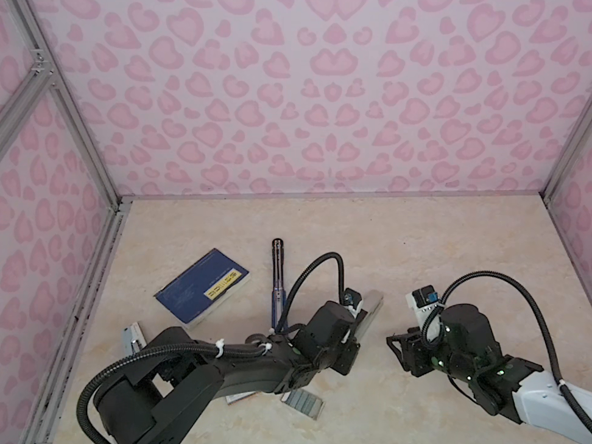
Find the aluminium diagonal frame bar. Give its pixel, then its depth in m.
(34, 86), 0.876 m
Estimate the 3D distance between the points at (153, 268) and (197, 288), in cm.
13.5
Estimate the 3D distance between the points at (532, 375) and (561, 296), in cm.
49.9
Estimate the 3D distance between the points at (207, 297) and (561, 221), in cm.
94.8
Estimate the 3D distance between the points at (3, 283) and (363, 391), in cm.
70.7
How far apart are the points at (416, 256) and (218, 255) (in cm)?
47.6
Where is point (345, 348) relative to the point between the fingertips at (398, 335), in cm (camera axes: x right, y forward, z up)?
-10.7, -5.7, -1.0
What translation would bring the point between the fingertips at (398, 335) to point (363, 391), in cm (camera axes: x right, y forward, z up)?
-6.6, 1.2, -11.1
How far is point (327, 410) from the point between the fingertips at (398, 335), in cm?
19.4
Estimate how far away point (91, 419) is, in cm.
86.0
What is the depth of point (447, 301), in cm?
76.5
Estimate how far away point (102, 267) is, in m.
1.110
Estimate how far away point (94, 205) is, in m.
1.182
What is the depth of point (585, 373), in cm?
92.6
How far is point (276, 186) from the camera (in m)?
1.246
